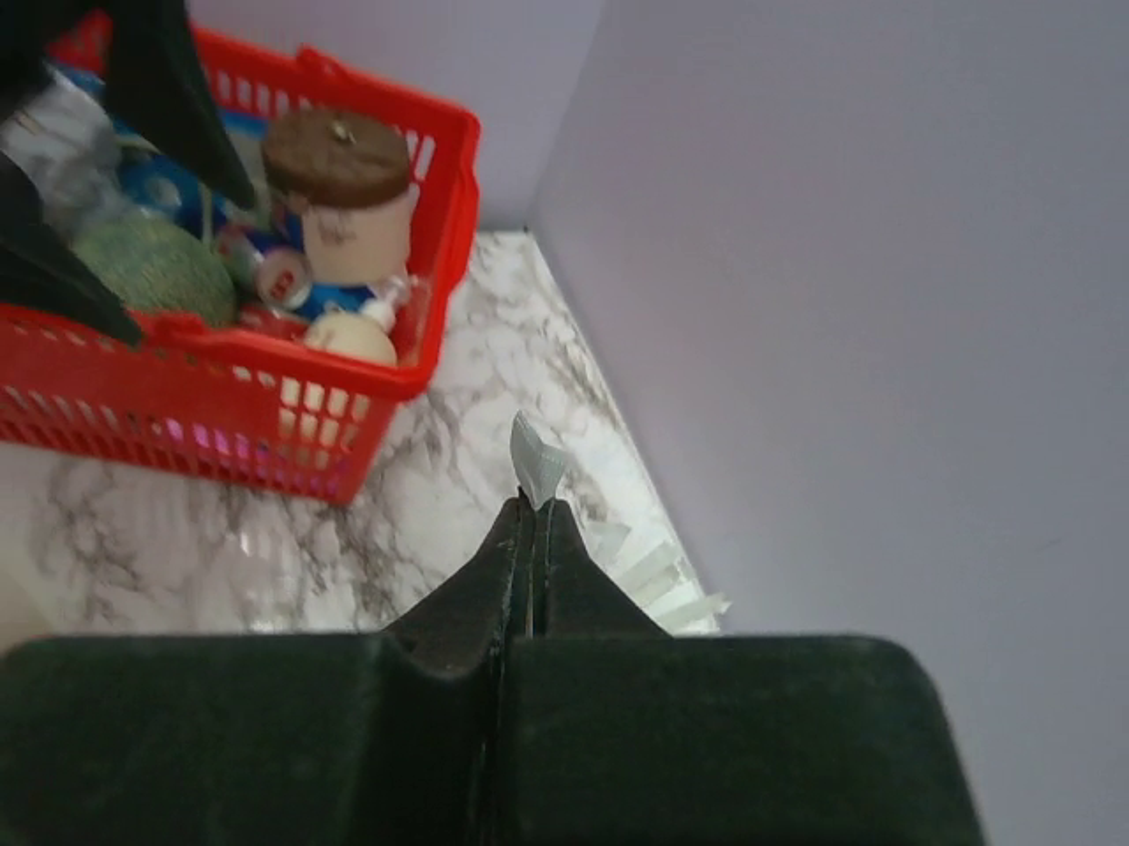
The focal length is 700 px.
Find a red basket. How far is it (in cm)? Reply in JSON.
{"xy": [240, 406], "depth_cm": 47.5}
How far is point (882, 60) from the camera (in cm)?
47.9
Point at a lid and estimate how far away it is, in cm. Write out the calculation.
Pixel: (336, 157)
Edges: (263, 157), (408, 157)
Size in the image = 408 - 263 = 145 px
Real size ≈ 11.0 cm
Depth = focal length × real size / size in the image = 700 × 11.0 / 145 = 53.1 cm
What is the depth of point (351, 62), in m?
0.695
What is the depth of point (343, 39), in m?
0.672
